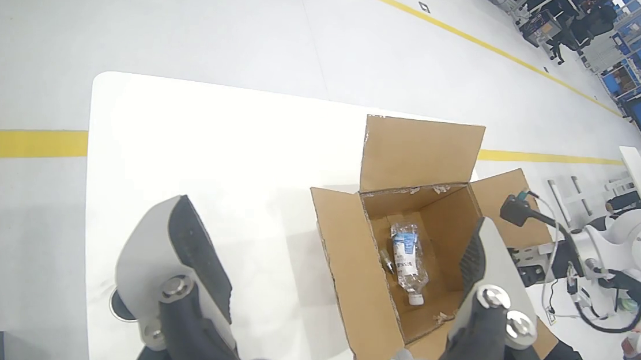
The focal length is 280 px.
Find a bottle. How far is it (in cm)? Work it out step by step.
Location: (407, 247)
Edge pixels: (400, 223), (418, 304)
Apparent size = sqrt((418 - 400)^2 + (304 - 223)^2) = 83 px
Actual size: about 17.4 cm
Distance = focal length * actual size / apparent size = 280 * 17.4 / 83 = 58.7 cm
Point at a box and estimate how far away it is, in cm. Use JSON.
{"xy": [417, 165], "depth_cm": 48.5}
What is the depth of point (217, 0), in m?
1.426
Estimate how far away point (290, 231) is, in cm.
53.3
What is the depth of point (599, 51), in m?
5.690
